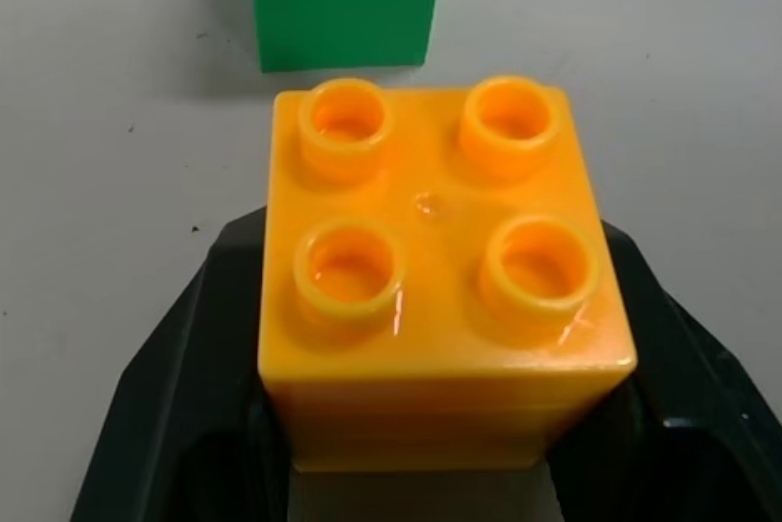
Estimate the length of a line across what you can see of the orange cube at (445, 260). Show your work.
Real size ≈ 4.3 cm
Endpoints: (444, 90), (448, 468)
Size in the image = √((448 - 444)² + (468 - 90)²) = 378 px
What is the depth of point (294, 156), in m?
0.073
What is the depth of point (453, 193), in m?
0.070
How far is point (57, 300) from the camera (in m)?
0.095
